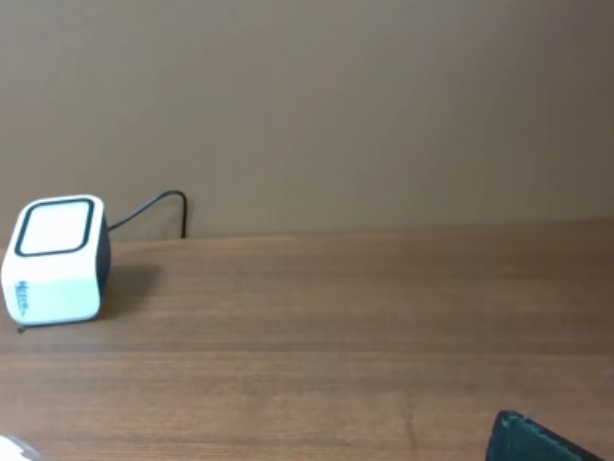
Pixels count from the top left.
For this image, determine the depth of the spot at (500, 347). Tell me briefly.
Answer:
Depth: 42.1 cm.
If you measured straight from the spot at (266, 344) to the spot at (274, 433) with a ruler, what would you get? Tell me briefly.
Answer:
Estimated: 10.1 cm.
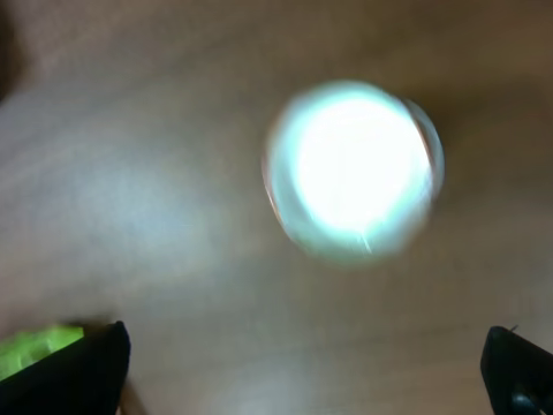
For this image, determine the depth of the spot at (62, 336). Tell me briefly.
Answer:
Depth: 32.9 cm.
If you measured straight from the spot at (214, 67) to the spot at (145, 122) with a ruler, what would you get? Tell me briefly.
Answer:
Estimated: 7.3 cm.
